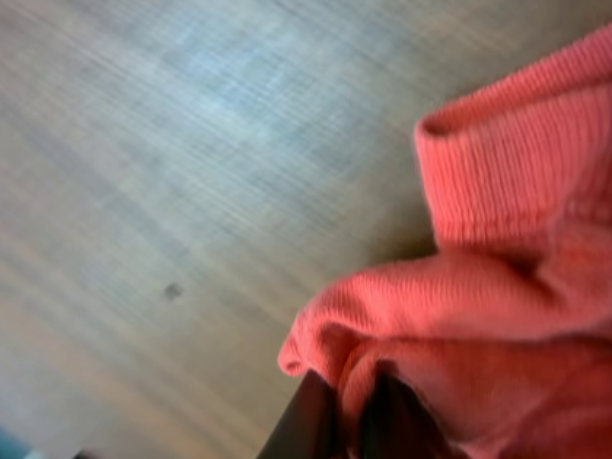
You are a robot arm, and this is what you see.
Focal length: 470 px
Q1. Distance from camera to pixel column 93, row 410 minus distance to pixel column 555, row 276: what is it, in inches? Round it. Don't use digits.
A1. Six inches

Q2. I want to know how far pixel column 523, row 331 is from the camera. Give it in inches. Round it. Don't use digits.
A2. Three inches

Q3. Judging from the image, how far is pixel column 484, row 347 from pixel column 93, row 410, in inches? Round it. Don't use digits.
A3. Eight inches

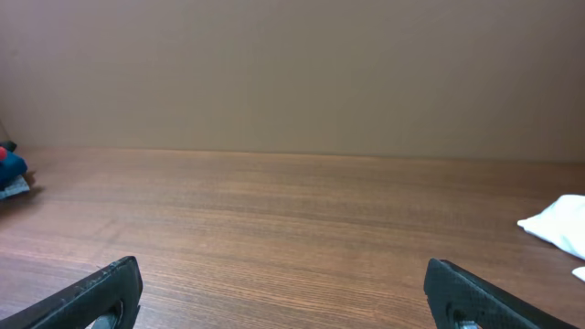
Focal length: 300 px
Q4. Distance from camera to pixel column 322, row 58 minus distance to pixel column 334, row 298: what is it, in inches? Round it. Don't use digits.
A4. Nine inches

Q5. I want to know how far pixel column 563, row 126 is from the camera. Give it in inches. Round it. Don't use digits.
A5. Nineteen inches

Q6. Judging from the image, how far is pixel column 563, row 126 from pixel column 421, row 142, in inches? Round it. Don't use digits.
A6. Nine inches

